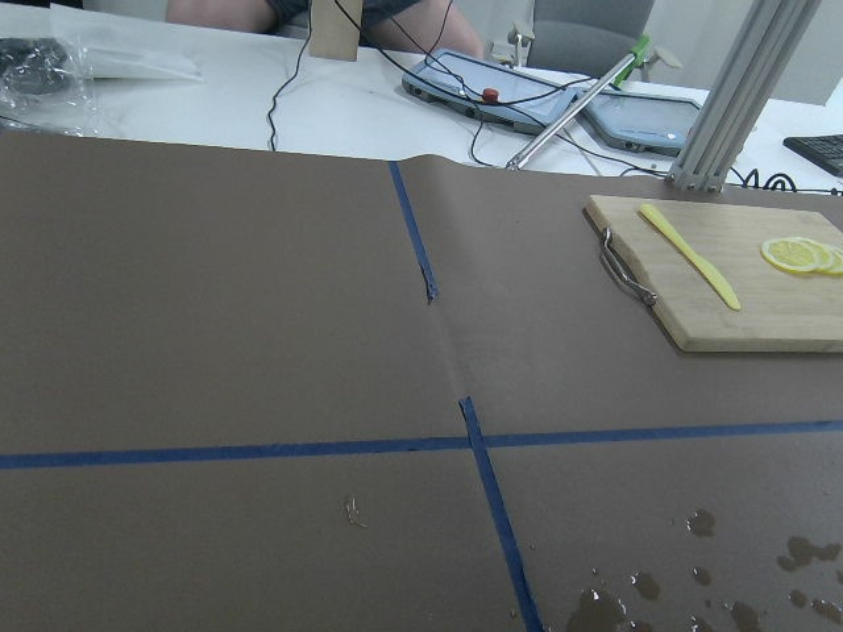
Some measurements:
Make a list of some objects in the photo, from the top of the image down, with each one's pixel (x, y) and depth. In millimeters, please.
- gray office chair: [298, 28]; 1347 mm
- clear plastic bag: [45, 83]; 821 mm
- black keyboard: [826, 152]; 1271 mm
- yellow plastic knife: [650, 212]; 677 mm
- lemon slice: [789, 254]; 661 mm
- lemon slice: [823, 258]; 662 mm
- wooden cutting board: [781, 311]; 587 mm

